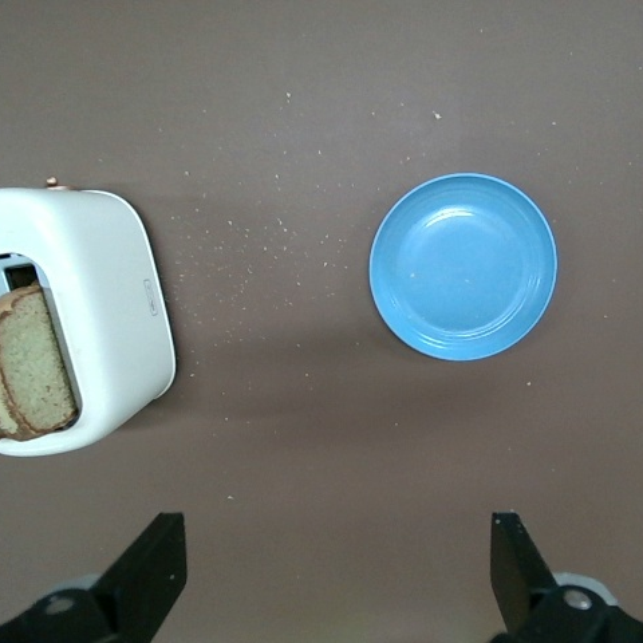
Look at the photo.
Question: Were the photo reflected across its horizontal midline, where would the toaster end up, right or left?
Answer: Left

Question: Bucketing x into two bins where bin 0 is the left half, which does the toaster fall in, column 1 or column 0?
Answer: Column 0

